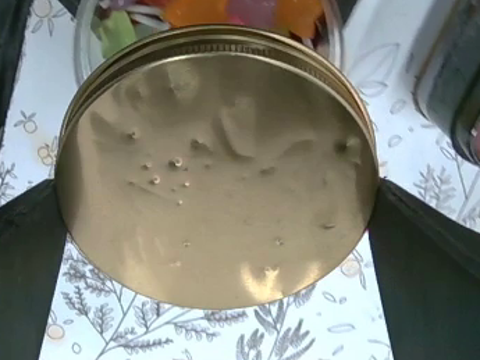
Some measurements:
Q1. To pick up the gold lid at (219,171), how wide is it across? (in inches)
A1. About 3in.

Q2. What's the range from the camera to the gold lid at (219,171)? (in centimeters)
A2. Depth: 13cm.

